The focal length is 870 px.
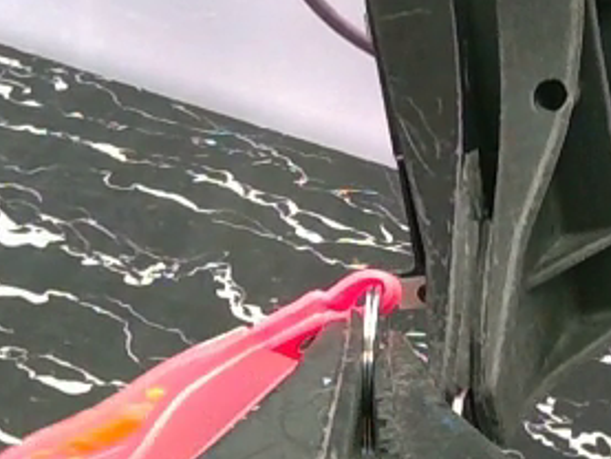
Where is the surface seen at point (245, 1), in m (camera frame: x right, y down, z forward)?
(-0.050, -0.195, 0.749)

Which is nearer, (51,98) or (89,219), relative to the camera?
(89,219)

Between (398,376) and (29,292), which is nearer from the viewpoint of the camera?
(398,376)

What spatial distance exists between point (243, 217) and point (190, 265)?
74 millimetres

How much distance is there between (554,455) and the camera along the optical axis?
501 millimetres

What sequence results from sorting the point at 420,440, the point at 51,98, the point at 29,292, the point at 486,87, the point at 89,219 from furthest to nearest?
the point at 51,98 > the point at 89,219 > the point at 29,292 > the point at 486,87 > the point at 420,440

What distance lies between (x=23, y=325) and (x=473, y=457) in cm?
43.5

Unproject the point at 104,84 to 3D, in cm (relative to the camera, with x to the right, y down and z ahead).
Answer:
(-16.6, -12.0, 73.9)

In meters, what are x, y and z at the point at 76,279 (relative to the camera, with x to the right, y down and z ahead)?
(-0.136, 0.030, 0.528)

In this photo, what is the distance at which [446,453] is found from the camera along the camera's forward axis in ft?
0.292

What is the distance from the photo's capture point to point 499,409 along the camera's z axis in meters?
0.162

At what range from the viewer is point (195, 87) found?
780 mm

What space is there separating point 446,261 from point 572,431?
0.382m

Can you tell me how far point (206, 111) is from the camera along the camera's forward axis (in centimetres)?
74.7

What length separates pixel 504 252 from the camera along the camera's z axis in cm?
17.8

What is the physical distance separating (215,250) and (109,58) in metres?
0.286

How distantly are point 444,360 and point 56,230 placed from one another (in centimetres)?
43.5

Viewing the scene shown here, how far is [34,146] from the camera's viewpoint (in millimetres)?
635

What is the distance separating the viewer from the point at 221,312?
53.6 cm

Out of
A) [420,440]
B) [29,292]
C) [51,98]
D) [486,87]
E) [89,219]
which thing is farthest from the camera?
[51,98]

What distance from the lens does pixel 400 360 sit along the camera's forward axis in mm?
123

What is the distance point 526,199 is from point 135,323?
362mm

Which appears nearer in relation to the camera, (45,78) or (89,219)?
(89,219)
